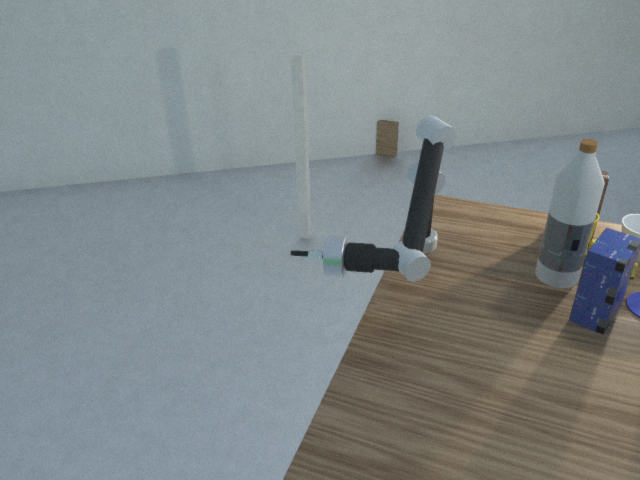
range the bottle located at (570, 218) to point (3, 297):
2.5 m
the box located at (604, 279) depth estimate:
1.1 m
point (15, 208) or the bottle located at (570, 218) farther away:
Point (15, 208)
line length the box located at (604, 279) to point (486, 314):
0.2 m
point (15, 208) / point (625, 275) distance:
3.2 m
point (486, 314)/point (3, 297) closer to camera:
Point (486, 314)
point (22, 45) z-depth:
3.2 m
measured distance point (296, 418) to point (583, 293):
1.3 m
